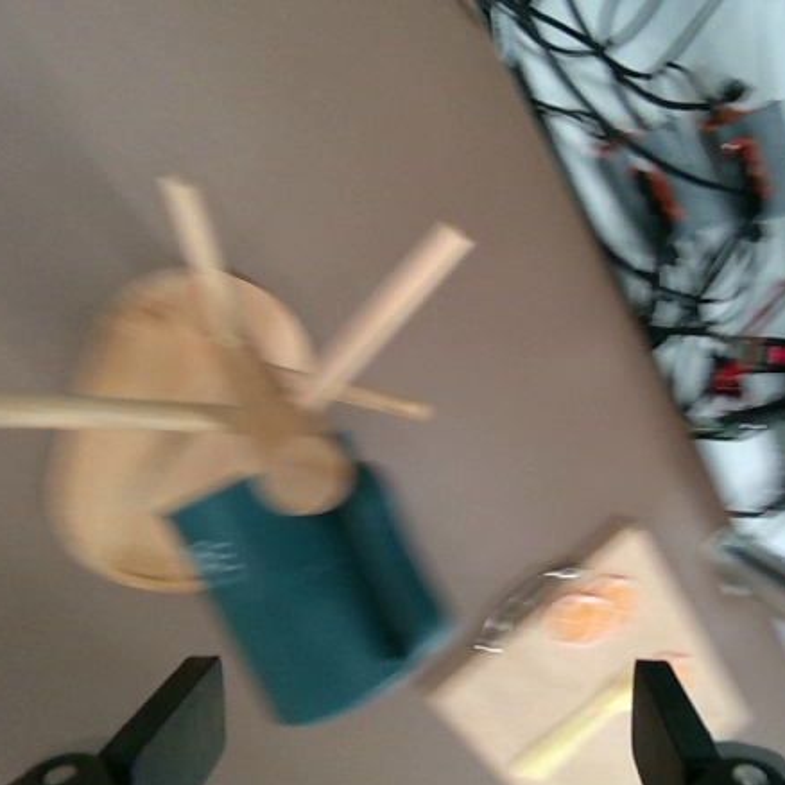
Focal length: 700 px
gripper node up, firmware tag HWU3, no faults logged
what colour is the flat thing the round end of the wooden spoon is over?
It's dark teal.

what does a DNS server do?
It translates domain names into IP addresses.

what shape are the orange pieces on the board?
Roundish, like slices

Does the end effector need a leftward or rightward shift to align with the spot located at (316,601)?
left

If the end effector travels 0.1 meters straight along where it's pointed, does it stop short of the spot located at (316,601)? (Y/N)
N

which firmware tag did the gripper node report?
The gripper node reported firmware tag HWU3.

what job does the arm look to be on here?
Possibly handling or sorting kitchen items

